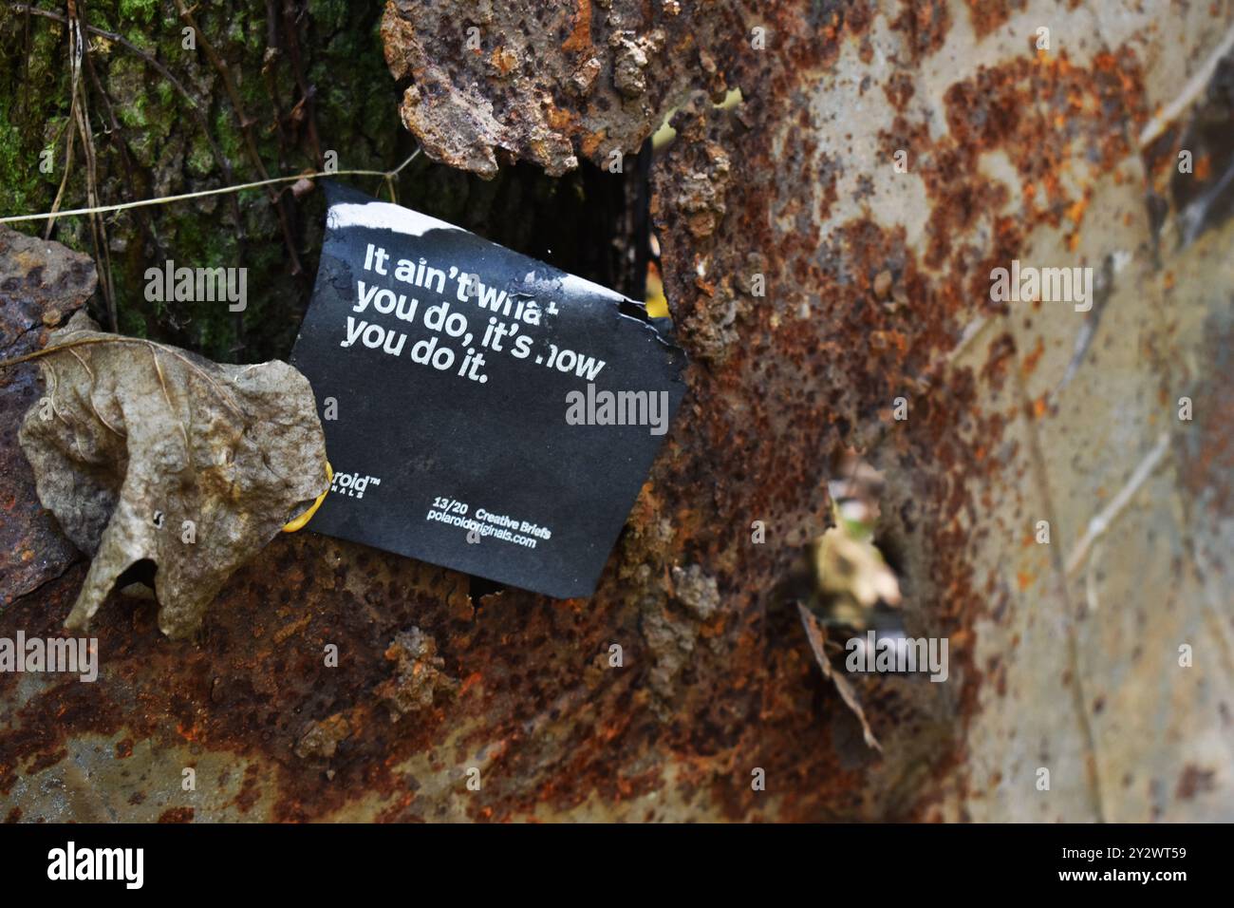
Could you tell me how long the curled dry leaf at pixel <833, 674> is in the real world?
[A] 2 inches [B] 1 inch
[A] 2 inches

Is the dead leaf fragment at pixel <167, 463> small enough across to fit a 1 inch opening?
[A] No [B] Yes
[A] No

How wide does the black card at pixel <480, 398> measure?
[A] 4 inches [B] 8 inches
[A] 4 inches

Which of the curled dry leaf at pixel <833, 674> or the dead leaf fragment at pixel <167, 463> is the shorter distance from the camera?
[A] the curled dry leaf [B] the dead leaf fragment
[B] the dead leaf fragment

